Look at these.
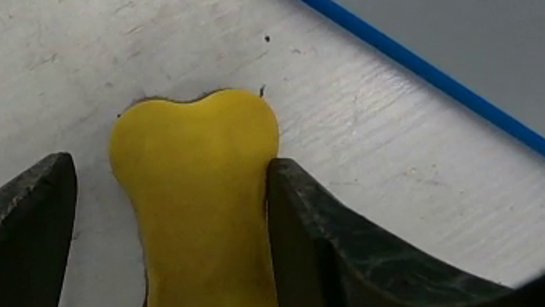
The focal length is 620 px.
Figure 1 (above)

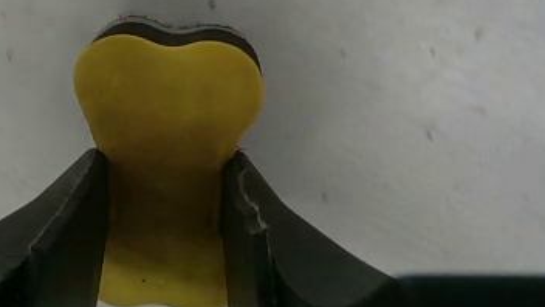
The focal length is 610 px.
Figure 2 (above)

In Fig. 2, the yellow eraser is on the left.
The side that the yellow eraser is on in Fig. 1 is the left.
